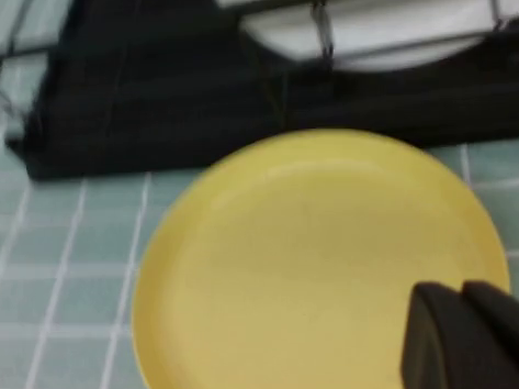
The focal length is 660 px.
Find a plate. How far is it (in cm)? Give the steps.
Pixel: (279, 269)
Edge pixels: (142, 265), (506, 265)
Size in pixels = 506 - 142 = 364 px
True size ≈ 19.5 cm
Distance from the camera = focal length · true size / size in pixels = 660 · 19.5 / 364 = 35.4 cm
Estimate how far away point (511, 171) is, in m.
0.370
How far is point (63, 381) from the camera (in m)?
0.397
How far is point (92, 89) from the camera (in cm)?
52.8
